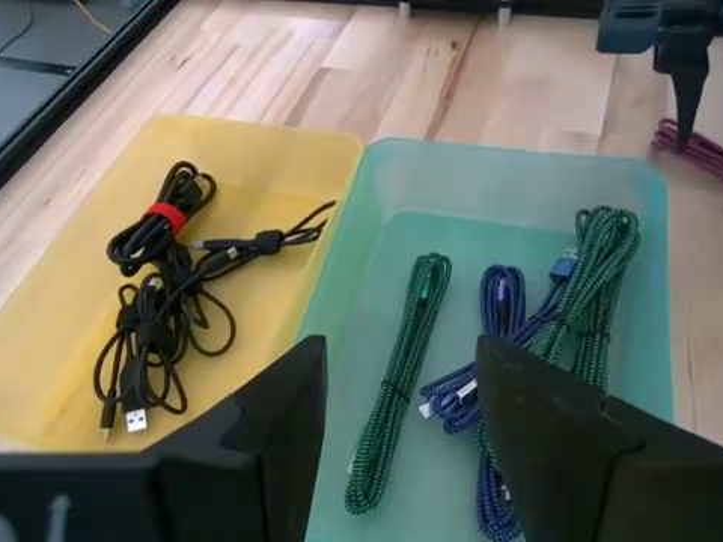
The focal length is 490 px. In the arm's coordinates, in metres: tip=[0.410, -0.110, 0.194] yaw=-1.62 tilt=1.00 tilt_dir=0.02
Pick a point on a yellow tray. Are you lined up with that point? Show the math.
Yellow tray: at (41, 331)
Going straight down, the gripper lands at: (414, 526)
Error right in the image ≈ -0.245 m
Error up in the image ≈ 0.115 m
Image right, in the arm's axes = (cos(yaw), sin(yaw)) = (cos(-1.62), sin(-1.62)) = (-0.049, -0.999)
Image up, in the arm's axes = (-sin(yaw), cos(yaw)) = (0.999, -0.049)
Move = error right × image right + error up × image up = -0.245 × (-0.049, -0.999) + 0.115 × (0.999, -0.049) = (0.127, 0.239) m
Goal = tip + move = (0.410, -0.110) + (0.127, 0.239) = (0.537, 0.129) m
Length of the move = √(0.127² + 0.239²) = 0.271 m
Lined up (within 0.02 m)? 0.271 ≥ 0.02, so no
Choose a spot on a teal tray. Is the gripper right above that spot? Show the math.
Teal tray: at (508, 158)
Going straight down, the gripper lands at: (414, 526)
Error right in the image ≈ 0.074 m
Error up in the image ≈ 0.201 m
Image right, in the arm's axes = (cos(yaw), sin(yaw)) = (cos(-1.62), sin(-1.62)) = (-0.049, -0.999)
Image up, in the arm's axes = (-sin(yaw), cos(yaw)) = (0.999, -0.049)
Move = error right × image right + error up × image up = 0.074 × (-0.049, -0.999) + 0.201 × (0.999, -0.049) = (0.197, -0.084) m
Goal = tip + move = (0.410, -0.110) + (0.197, -0.084) = (0.607, -0.194) m
Length of the move = √(0.197² + (-0.084)²) = 0.214 m
Lined up (within 0.02 m)? 0.214 ≥ 0.02, so no
